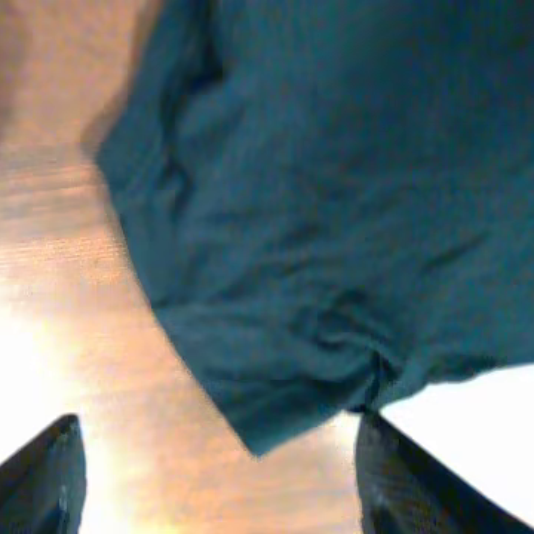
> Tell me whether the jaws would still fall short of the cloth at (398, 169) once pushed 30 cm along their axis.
No
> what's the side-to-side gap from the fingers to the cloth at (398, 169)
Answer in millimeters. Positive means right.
+93
